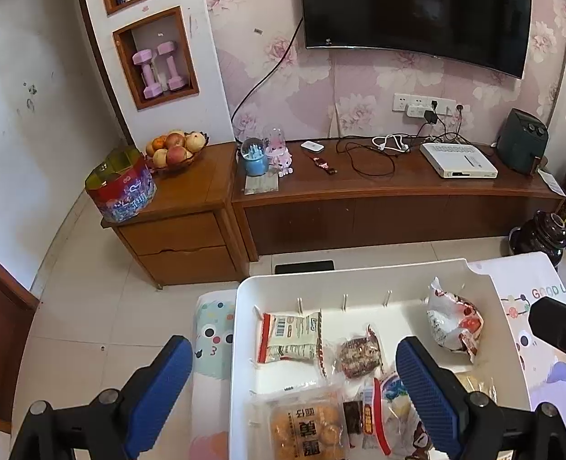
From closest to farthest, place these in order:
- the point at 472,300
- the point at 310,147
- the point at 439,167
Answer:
the point at 472,300 → the point at 439,167 → the point at 310,147

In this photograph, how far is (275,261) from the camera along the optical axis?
1.27m

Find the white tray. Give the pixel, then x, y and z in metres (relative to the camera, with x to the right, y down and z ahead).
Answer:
(247, 302), at (-0.042, 0.085, 0.323)

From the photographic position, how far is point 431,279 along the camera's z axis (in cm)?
32.2

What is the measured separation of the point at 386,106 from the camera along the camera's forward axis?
1.15m

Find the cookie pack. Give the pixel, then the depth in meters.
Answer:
(309, 434), 0.223 meters

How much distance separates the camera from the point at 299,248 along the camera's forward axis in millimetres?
1265

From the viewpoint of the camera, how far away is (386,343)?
0.32 metres

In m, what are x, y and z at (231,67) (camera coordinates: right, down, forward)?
(-0.215, -0.685, 1.012)

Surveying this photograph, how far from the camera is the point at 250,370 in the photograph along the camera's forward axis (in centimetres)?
29.3

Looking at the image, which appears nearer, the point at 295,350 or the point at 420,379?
the point at 420,379

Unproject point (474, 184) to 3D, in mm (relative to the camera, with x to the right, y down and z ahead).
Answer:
(815, -224, 991)

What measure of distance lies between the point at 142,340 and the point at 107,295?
39.5cm

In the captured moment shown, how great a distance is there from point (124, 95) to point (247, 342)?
1.13m

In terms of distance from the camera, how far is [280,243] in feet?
4.07

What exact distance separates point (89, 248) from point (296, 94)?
154.5cm

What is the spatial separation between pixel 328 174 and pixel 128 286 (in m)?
1.11

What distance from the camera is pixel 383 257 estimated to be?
1228 millimetres
